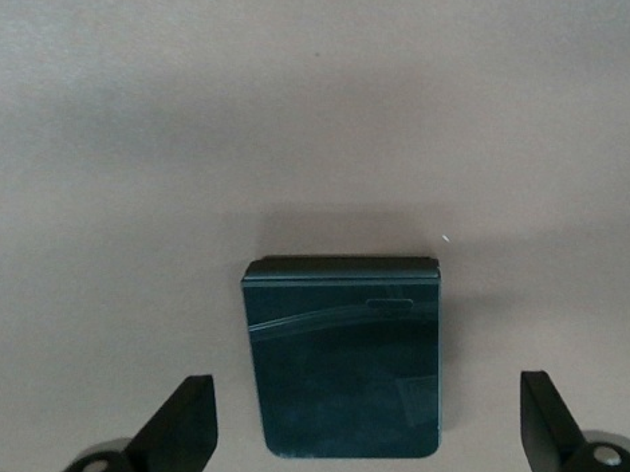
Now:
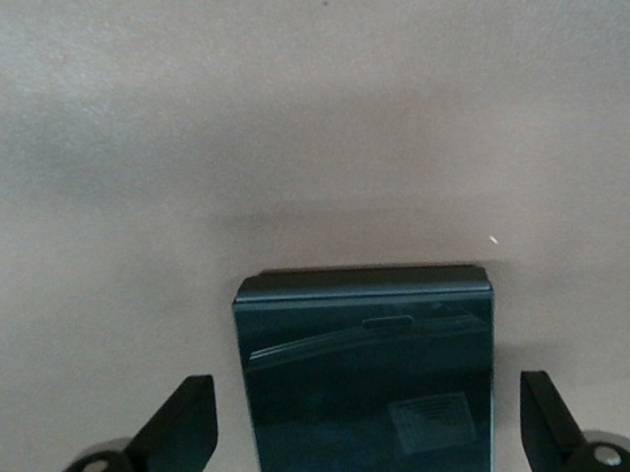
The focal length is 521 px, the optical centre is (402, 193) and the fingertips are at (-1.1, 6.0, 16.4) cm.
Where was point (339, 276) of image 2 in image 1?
[326, 263]
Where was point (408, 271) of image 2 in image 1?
[378, 260]
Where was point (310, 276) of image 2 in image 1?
[303, 262]
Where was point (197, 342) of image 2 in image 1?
[213, 310]
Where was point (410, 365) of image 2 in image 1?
[379, 334]
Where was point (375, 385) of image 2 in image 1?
[352, 351]
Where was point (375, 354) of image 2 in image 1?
[354, 328]
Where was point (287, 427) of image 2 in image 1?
[283, 385]
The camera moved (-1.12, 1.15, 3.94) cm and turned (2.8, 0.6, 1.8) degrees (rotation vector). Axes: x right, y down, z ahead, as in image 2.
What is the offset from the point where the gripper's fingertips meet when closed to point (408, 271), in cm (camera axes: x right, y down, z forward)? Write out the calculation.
In image 1: (378, 260)
Lens distortion: small
Corrected for the turn = (378, 260) rotated by (-2.8, -0.6, -1.8) degrees = (375, 287)
Disparity in x = 375 - 408 = -33 px
Pixels from centre = 375 - 402 = -27 px
Depth = (focal length * move right - pixels from centre * move ahead) / disparity = (521 * (-1.12) - (-27) * 3.94) / (-33) = (-583.52 - (-106.38)) / (-33) = -477.14 / (-33) = 14.5 cm
Right of the camera = (x - centre x) * depth / focal length = (408 - 402) * 14.5 / 521 = 0.2 cm
Down from the camera = (y - centre y) * depth / focal length = (271 - 193) * 14.5 / 521 = 2.2 cm
From the fingertips = (right, down, depth) - fingertips = (0.2, 2.2, 14.5) - (-1.1, 6.0, 16.4) = (1.3, -3.8, -1.9) cm
If I closed now, would that point be between the fingertips? no
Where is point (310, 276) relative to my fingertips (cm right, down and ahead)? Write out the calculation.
In image 1: (303, 262)
Lens distortion: small
Corrected for the turn = (303, 262) rotated by (-2.8, -0.6, -1.8) degrees = (299, 291)
Disparity in y = 291 - 276 = 15 px
Pixels from centre = 291 - 193 = 98 px
Depth = (focal length * move down - pixels from centre * move ahead) / disparity = (521 * 1.15 - 98 * 3.94) / 15 = (599.15 - 386.12) / 15 = 213.03 / 15 = 14.2 cm
Right of the camera = (x - centre x) * depth / focal length = (310 - 402) * 14.2 / 521 = -2.5 cm
Down from the camera = (y - centre y) * depth / focal length = (276 - 193) * 14.2 / 521 = 2.3 cm
From the fingertips = (right, down, depth) - fingertips = (-2.5, 2.3, 14.2) - (-1.1, 6.0, 16.4) = (-1.4, -3.7, -2.2) cm
If I closed now, would that point be between the fingertips? no
